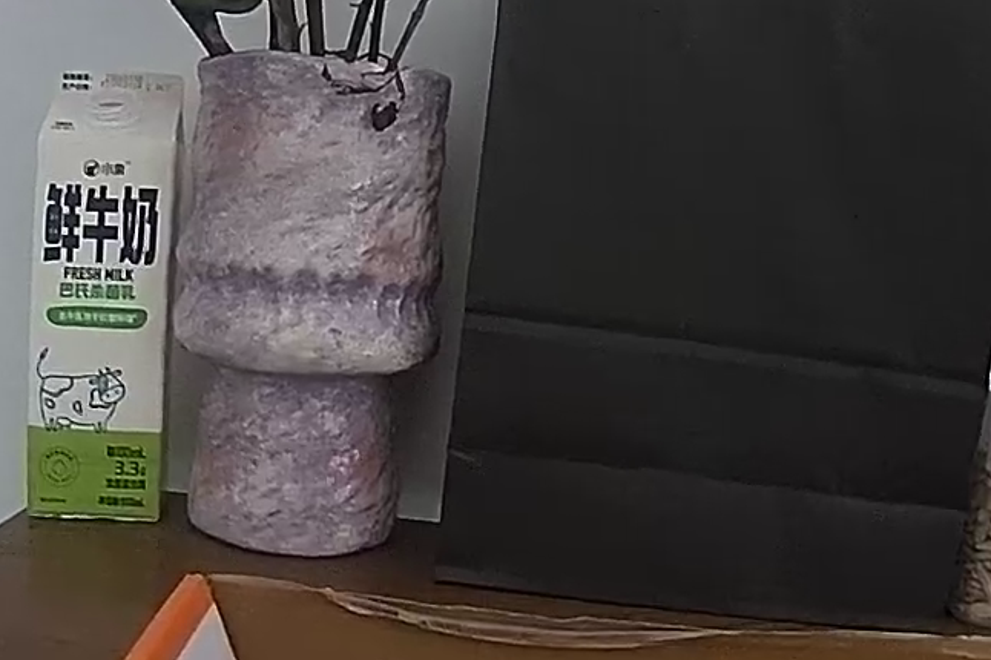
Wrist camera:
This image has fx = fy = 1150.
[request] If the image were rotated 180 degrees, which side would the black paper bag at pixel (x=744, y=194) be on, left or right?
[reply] left
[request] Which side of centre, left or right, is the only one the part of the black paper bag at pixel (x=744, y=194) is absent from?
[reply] left
